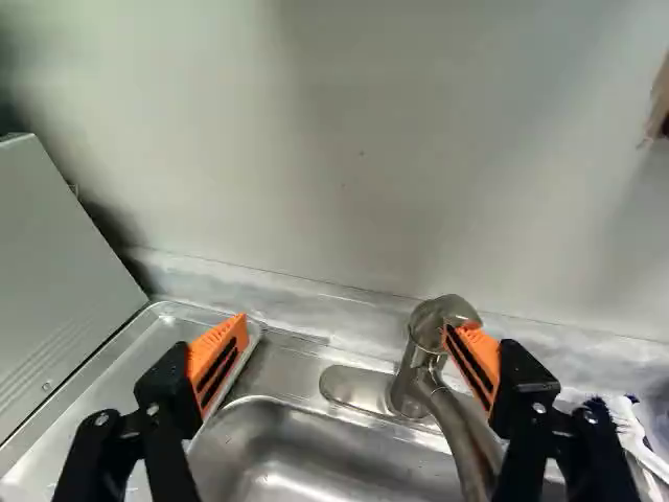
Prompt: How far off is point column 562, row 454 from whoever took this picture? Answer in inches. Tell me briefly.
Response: That's 4 inches.

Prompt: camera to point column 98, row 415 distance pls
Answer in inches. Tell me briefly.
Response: That's 4 inches.

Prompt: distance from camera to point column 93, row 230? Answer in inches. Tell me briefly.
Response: I'd say 14 inches.

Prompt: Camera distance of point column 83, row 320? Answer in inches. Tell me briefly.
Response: Its depth is about 14 inches.

